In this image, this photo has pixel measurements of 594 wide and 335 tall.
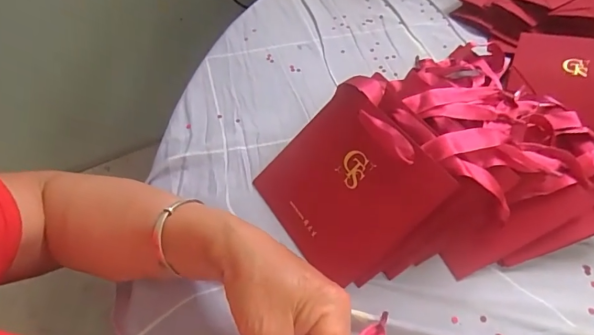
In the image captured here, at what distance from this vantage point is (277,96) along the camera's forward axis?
1.595ft

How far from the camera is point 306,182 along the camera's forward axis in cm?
37.4

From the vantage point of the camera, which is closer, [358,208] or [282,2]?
[358,208]

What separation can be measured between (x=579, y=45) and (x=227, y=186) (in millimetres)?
481

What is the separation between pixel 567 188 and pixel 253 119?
0.316 m

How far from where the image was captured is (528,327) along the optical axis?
1.093ft

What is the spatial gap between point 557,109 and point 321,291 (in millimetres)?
344

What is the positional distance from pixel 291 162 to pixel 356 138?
74mm

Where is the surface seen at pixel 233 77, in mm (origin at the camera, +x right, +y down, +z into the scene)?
(-81, -115, 510)

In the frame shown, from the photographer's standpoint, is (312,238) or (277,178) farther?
(277,178)

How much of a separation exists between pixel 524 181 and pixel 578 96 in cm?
21.9

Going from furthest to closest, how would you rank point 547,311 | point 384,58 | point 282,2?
point 282,2 > point 384,58 > point 547,311

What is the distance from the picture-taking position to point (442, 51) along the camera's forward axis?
581 mm

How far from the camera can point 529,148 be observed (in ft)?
1.179

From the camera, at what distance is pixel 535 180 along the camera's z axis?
34.9cm

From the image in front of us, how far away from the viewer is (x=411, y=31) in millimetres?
600

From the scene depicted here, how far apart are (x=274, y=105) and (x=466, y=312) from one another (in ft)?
0.958

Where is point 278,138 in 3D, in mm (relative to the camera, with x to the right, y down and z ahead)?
(-21, -32, 441)

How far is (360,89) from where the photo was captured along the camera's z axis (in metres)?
0.363

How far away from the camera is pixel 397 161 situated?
32.4cm

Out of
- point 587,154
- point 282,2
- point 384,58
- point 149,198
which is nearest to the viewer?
point 149,198

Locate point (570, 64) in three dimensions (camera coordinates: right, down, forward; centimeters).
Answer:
(34.5, -13.0, 50.4)

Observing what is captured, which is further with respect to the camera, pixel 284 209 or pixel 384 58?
pixel 384 58
